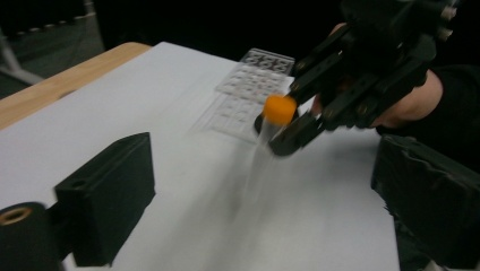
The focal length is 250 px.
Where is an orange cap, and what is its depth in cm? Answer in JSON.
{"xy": [281, 104], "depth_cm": 16.4}
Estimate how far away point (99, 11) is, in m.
1.25
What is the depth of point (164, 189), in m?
0.28
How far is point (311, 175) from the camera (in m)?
0.33
